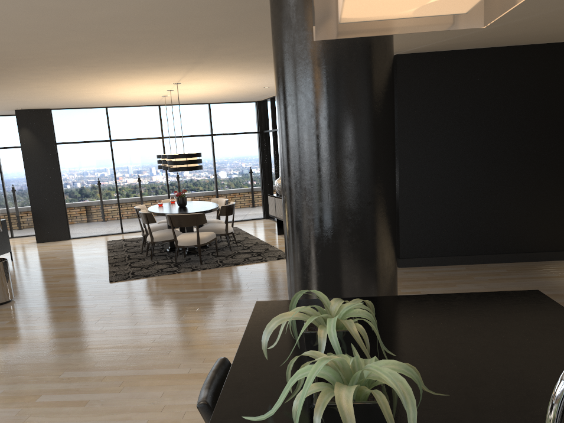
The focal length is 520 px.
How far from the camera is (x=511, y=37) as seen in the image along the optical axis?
6.02 m

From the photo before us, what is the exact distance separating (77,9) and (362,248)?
2.61 metres

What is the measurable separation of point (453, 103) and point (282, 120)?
167 inches

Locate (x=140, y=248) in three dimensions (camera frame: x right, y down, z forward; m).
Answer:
(-2.60, 0.68, 9.59)

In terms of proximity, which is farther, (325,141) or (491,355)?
(325,141)

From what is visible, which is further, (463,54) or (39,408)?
(463,54)

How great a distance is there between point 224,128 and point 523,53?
702 cm

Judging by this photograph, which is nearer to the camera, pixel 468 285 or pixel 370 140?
pixel 370 140

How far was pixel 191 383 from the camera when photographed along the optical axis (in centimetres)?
385

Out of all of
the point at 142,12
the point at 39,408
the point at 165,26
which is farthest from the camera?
the point at 165,26

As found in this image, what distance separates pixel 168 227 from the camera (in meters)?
9.02

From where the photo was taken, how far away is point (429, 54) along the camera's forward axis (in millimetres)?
6652

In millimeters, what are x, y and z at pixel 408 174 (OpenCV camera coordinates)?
(1648, -476, 6851)

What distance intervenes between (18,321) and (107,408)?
9.01 ft

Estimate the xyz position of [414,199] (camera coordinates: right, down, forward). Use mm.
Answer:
(1741, -148, 6887)

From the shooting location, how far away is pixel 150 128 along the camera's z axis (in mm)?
11649

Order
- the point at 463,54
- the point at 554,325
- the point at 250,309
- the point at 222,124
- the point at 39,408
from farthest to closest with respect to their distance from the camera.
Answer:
the point at 222,124, the point at 463,54, the point at 250,309, the point at 39,408, the point at 554,325

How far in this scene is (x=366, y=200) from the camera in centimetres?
318

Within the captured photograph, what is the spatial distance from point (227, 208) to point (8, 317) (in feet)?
12.5

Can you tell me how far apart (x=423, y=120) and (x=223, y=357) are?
552 centimetres

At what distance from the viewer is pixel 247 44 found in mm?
5473

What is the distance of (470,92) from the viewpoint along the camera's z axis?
6.67 meters

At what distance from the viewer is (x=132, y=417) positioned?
339cm
